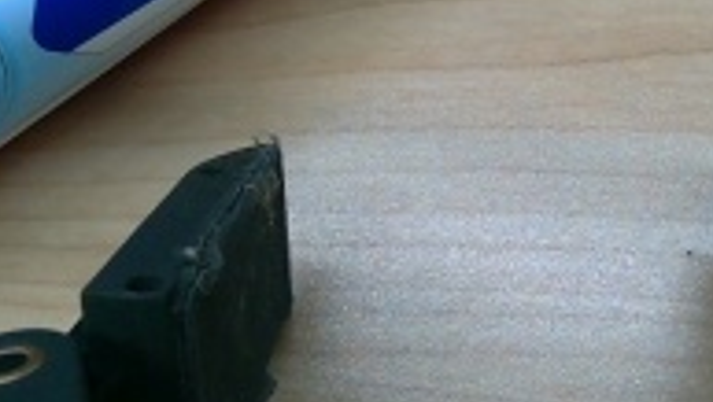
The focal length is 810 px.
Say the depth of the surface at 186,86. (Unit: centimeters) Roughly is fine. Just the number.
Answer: 13
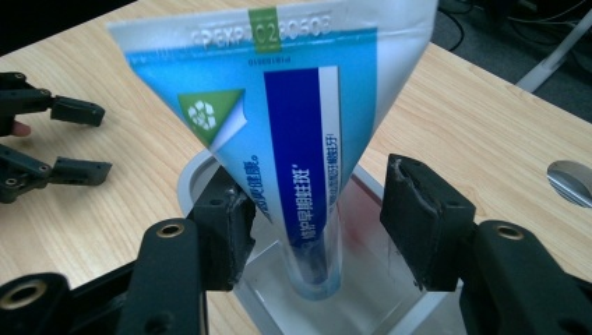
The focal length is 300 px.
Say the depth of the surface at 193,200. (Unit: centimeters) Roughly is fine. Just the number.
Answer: 13
